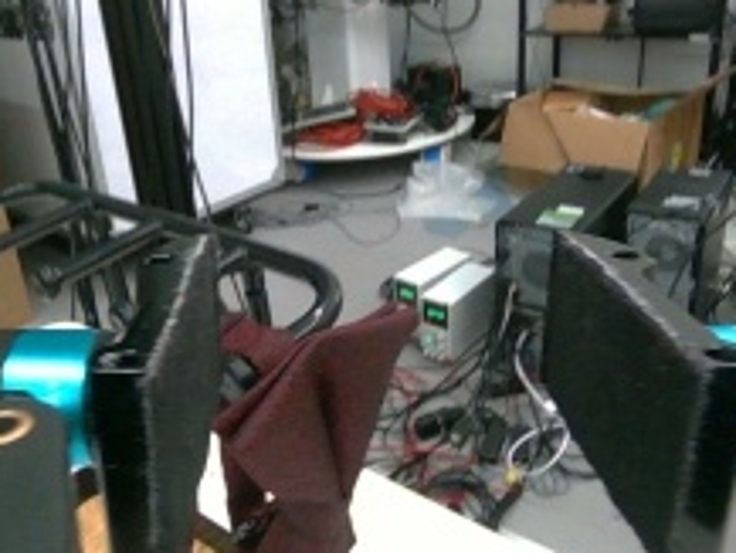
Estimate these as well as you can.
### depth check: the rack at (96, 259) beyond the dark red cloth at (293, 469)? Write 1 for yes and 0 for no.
1

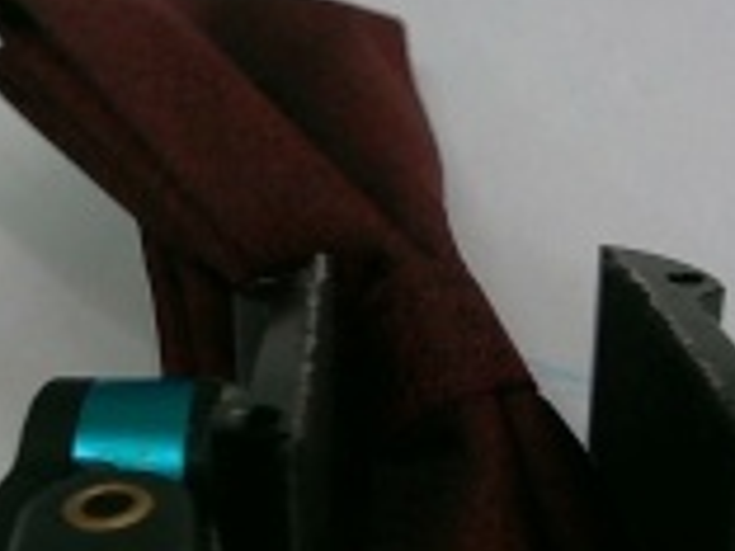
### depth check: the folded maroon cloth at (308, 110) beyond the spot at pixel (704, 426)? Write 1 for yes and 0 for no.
1

